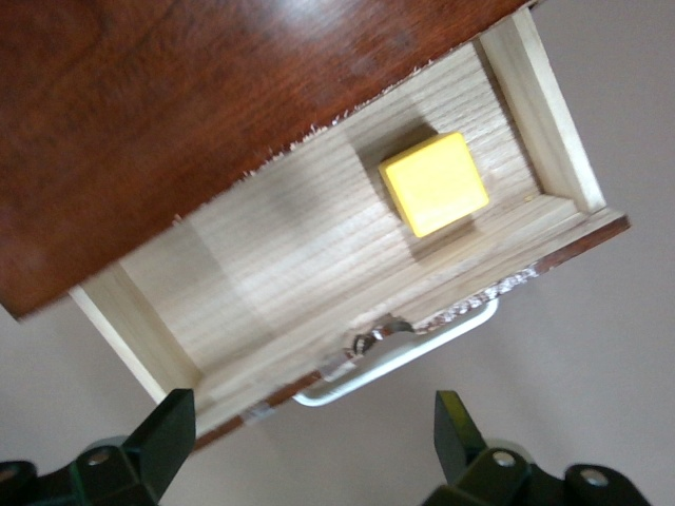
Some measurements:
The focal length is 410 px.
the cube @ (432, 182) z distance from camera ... 24.3 centimeters
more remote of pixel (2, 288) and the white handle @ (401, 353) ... the white handle @ (401, 353)
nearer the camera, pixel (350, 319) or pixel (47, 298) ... pixel (47, 298)
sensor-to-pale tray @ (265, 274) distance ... 30.7 centimeters
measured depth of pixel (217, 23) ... 19.1 centimeters
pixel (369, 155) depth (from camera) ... 28.6 centimeters
